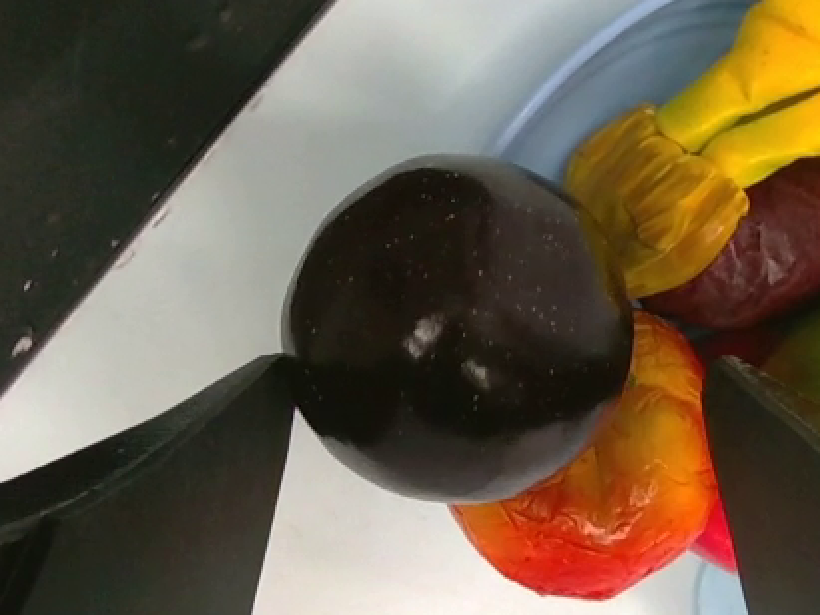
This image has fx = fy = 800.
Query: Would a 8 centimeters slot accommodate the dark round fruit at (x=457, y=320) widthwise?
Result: yes
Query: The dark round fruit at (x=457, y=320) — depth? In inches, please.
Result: I'd say 5 inches.
